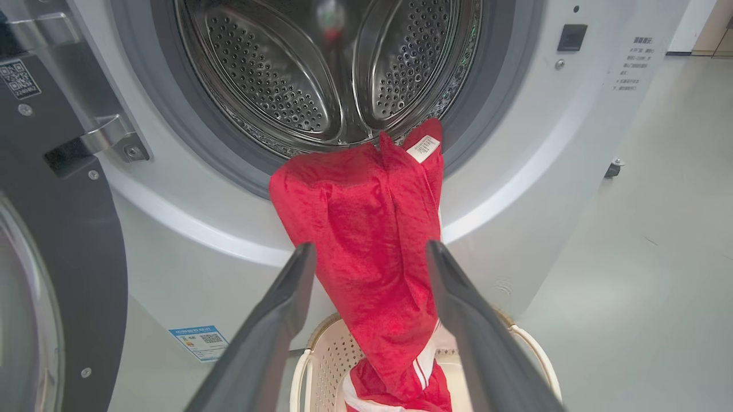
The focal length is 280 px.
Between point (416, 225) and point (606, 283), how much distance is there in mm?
682

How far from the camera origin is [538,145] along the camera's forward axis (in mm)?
288

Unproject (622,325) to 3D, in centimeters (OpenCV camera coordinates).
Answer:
(54.9, 22.9, 57.8)

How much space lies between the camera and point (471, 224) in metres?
0.346

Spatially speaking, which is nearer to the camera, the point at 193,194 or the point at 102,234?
the point at 102,234

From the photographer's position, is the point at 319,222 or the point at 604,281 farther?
the point at 604,281

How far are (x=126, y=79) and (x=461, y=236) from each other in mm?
370

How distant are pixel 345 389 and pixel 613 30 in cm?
50.7

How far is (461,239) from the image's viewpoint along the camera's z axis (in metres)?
0.359

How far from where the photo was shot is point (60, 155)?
18.9 centimetres

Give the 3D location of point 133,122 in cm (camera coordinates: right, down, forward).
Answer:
(-20.0, -8.3, 23.1)

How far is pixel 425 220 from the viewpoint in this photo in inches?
10.52

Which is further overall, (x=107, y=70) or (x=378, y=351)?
(x=378, y=351)

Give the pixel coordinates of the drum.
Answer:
(320, 68)

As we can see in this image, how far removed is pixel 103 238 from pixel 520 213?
16.33 inches

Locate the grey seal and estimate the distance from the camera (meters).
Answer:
(189, 142), 0.252 meters

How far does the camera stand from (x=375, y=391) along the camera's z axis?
1.235 feet

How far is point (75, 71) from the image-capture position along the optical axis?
184 mm

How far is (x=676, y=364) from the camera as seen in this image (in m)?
0.521
